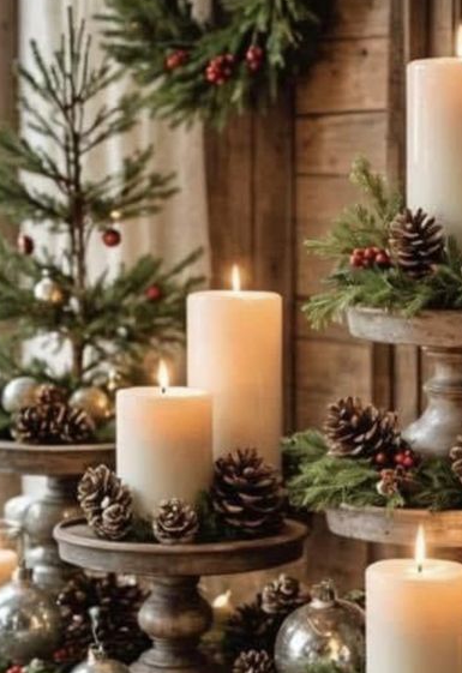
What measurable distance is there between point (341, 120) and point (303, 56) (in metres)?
0.11

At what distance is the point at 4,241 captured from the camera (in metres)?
2.58

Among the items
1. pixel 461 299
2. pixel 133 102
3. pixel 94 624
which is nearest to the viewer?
pixel 461 299

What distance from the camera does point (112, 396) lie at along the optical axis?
8.05ft

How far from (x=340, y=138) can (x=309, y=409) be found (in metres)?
0.41

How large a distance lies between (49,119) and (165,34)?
0.76 feet

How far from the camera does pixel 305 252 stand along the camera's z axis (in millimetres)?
2906

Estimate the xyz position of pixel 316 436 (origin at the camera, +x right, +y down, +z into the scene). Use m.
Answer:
(0.09, 0.10, 2.02)

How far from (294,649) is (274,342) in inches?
13.5

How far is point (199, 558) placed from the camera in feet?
6.56

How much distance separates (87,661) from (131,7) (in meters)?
1.00

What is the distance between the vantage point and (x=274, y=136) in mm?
2913

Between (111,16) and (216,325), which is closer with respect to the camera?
(216,325)

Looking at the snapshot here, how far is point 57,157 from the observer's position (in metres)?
2.81

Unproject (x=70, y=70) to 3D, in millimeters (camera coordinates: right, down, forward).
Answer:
(-233, -386, 2823)

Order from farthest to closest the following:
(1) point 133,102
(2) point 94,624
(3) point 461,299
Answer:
1. (1) point 133,102
2. (2) point 94,624
3. (3) point 461,299

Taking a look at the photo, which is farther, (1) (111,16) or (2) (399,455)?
(1) (111,16)

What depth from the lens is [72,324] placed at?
2465mm

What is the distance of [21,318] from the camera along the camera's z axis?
8.12ft

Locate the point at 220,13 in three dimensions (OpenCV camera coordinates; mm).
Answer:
(-16, -488, 2936)

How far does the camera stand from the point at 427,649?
1762 millimetres

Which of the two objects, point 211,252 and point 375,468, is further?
point 211,252

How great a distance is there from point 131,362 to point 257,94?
485 mm
